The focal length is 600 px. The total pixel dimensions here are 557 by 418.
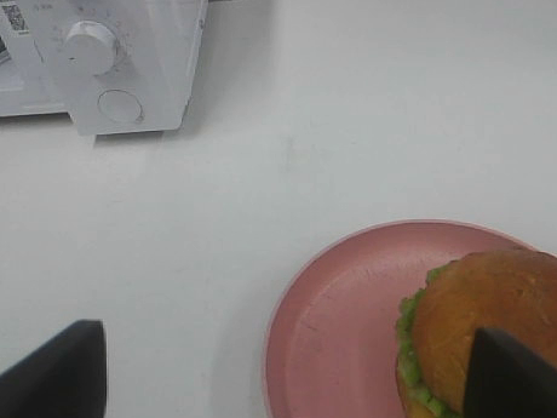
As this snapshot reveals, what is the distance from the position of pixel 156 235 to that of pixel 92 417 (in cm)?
36.5

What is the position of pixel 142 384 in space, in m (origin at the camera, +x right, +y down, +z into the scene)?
(-0.086, 0.112, 0.388)

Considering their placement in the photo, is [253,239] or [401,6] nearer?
[253,239]

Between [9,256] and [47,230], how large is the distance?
3.4cm

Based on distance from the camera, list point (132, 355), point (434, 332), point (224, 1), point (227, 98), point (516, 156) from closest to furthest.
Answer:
point (434, 332) < point (132, 355) < point (516, 156) < point (227, 98) < point (224, 1)

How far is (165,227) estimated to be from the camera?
0.475 m

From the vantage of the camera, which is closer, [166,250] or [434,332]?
[434,332]

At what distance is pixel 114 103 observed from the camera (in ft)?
1.680

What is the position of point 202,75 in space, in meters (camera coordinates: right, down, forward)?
(-0.075, -0.132, 0.602)

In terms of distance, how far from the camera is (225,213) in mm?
476

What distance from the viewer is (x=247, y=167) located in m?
0.508

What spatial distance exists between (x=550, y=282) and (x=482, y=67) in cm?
33.9

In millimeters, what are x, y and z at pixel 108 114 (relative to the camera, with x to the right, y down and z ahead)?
(-145, -81, 521)

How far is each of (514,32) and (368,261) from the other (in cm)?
31.9

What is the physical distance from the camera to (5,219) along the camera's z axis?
1.654 feet

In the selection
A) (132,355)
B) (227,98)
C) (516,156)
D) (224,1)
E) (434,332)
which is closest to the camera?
(434,332)

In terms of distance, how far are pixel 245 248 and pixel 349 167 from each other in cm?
11.3

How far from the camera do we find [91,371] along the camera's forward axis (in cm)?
10.9

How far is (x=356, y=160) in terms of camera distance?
49.7cm

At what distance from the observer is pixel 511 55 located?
0.562m

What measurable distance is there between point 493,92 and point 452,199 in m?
0.133

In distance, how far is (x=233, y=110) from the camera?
56.0 cm
